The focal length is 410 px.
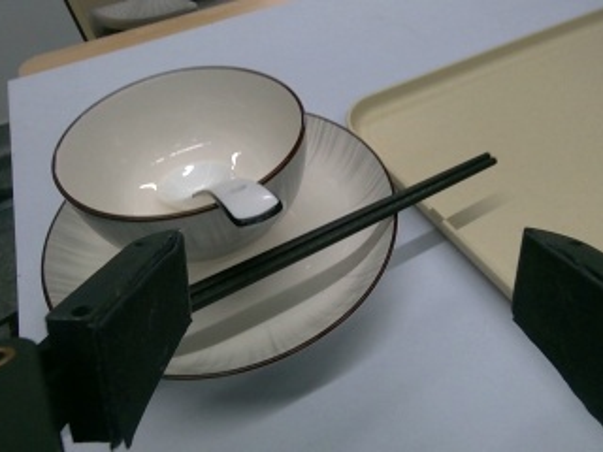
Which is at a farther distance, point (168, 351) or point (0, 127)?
point (0, 127)

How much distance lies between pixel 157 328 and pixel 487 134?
26.5 centimetres

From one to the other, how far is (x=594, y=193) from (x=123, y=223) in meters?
0.255

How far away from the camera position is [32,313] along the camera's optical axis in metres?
0.219

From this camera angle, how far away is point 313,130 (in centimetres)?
26.0

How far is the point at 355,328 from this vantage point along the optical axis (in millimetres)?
198

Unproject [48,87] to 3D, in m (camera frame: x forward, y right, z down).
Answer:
(0.370, -0.228, -0.125)

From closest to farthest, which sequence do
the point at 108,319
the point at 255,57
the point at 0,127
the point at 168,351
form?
1. the point at 108,319
2. the point at 168,351
3. the point at 255,57
4. the point at 0,127

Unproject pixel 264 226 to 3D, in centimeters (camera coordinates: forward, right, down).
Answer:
(18.4, -1.6, 0.0)

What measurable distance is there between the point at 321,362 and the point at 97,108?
0.169m

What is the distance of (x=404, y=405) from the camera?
0.568ft

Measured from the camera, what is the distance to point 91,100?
1.155ft

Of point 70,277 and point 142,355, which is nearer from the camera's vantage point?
point 142,355

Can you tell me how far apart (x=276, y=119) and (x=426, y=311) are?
5.00 inches

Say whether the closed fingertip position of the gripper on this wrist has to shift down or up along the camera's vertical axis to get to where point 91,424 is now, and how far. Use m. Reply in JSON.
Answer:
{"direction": "down", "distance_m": 0.025}

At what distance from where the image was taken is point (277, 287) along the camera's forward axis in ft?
0.690

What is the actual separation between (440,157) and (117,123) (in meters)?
0.195

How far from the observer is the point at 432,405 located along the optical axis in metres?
0.172

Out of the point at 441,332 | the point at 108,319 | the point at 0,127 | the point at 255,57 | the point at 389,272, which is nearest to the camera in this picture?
the point at 108,319

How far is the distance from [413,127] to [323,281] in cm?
14.5

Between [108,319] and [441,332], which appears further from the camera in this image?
[441,332]

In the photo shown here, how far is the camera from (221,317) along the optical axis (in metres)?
0.202

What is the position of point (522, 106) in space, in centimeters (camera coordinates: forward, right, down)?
(29.6, 16.3, -8.8)

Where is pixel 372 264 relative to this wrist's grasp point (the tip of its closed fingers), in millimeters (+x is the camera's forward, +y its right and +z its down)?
(79, 22, 11)

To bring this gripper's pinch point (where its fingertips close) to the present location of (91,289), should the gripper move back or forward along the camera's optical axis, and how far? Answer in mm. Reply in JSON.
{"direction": "back", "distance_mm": 43}

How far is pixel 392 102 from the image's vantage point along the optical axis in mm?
307

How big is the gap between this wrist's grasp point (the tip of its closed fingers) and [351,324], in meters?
0.096
